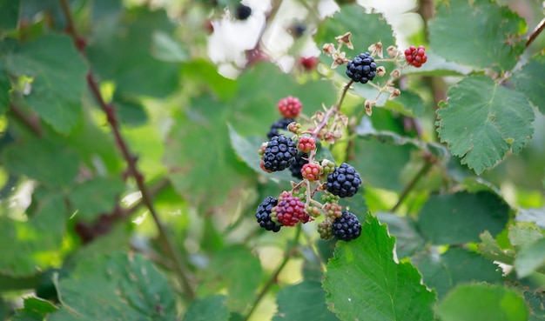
How wide is the serrated leaf located at (484, 122) where the fingers would close on it? Measure in meters.
Answer: 0.052m
How wide is the ripe black blackberry located at (279, 153) where the fingers would close on it? Measure in meters.
Answer: 0.016m
How wide is the berry cluster located at (307, 175) where the fingers would close on it? Measure in meters.
Answer: 0.053m
How wide is the red unripe berry located at (290, 210) where the fingers would close on it? Measure in meters.
Answer: 0.018m
Camera distance of the berry cluster located at (307, 175)? Measure in meters.
Answer: 0.466m
